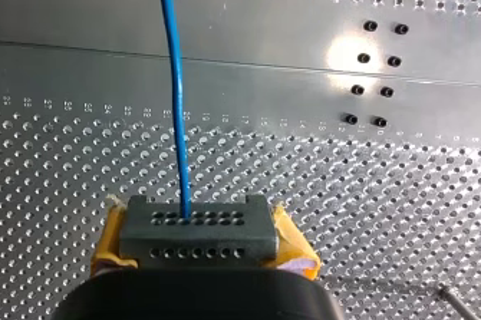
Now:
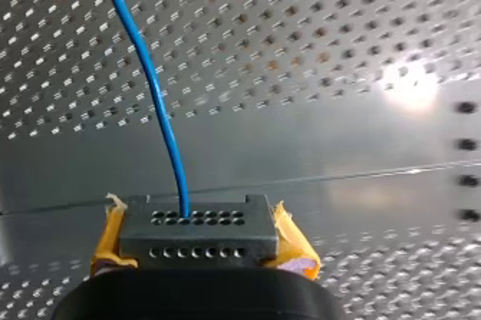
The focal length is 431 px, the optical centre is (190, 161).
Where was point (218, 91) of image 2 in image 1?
out of view
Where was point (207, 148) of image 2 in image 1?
[152, 15]
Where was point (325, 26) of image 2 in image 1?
out of view
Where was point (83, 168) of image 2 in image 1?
[31, 9]
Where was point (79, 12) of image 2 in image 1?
out of view
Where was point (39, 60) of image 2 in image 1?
out of view
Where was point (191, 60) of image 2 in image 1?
out of view
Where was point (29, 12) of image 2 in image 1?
out of view
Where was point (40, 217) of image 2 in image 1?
out of view
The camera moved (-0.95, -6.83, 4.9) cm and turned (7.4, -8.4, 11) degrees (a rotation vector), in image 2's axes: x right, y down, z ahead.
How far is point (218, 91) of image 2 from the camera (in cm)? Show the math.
In image 1: out of view, so can't triangulate
Estimated depth ≈ 36.0 cm
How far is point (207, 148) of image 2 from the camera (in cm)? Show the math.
In image 1: (152, 15)
Lens distortion: small
Without the rotation = (152, 15) rotated by (-7.4, 8.4, -11) degrees = (194, 79)
Disparity in y = 79 − 148 = -69 px
Pixels from centre = 79 − 161 = -82 px
Depth = (focal length × move down − pixels from centre × move ahead) ÷ disparity = (431 × (-6.83) − (-82) × 4.9) ÷ (-69) = (-2943.73 − (-401.8)) ÷ (-69) = -2541.93 ÷ (-69) = 36.8 cm
